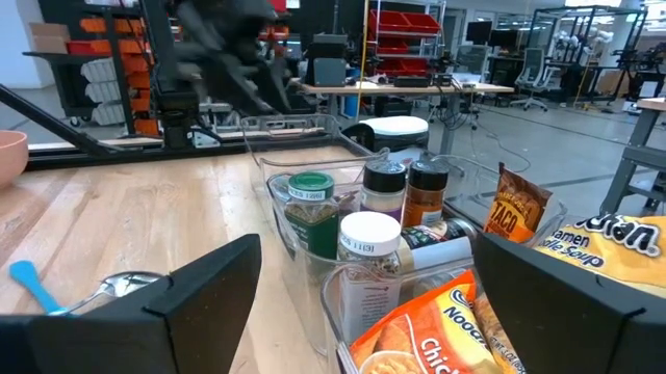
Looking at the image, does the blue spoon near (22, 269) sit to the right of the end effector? Nope
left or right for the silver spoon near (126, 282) Left
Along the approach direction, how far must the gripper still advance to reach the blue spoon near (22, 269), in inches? 8.1 in
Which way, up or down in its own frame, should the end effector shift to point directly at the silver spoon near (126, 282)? Down
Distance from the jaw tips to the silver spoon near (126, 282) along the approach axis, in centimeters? 19.0 cm
